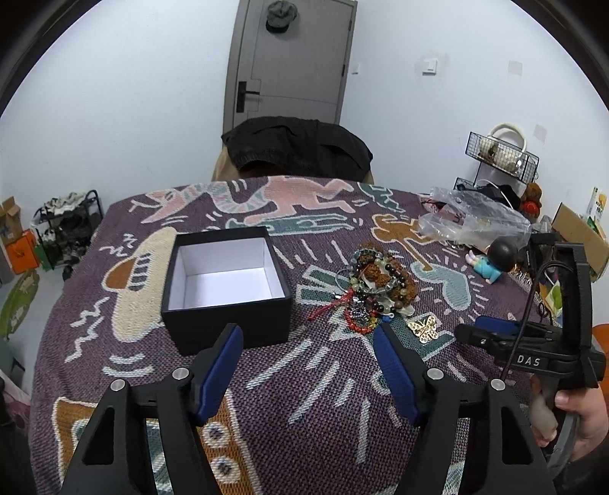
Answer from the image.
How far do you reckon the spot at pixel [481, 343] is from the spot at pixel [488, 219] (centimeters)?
38.0 cm.
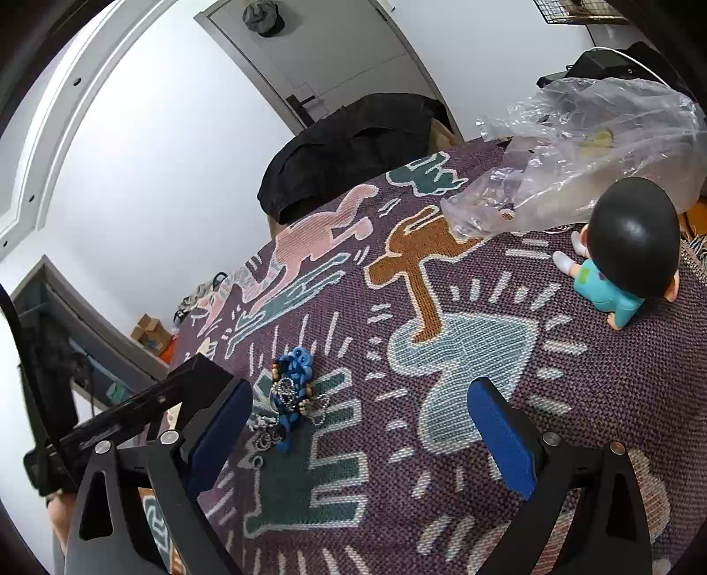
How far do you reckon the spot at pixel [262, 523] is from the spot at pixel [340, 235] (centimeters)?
38.6 cm.
